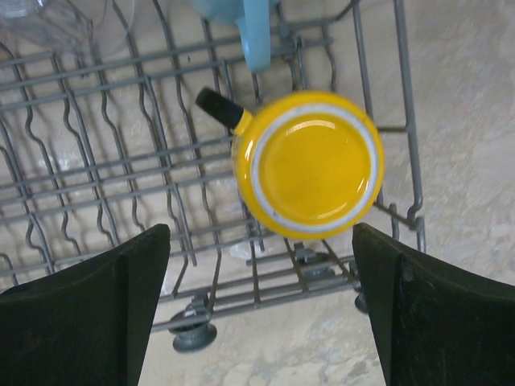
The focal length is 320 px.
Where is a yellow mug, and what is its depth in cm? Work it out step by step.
Position in the image: (308, 154)
Edge pixels: (286, 236), (290, 94)
Apparent size = √((290 − 286)² + (236 − 94)²) = 142 px
Physical size ≈ 7.5 cm
Distance from the camera = focal length × physical size / apparent size = 320 × 7.5 / 142 = 16.9 cm
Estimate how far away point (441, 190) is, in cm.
27.8
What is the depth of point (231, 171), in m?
0.260
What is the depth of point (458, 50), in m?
0.253
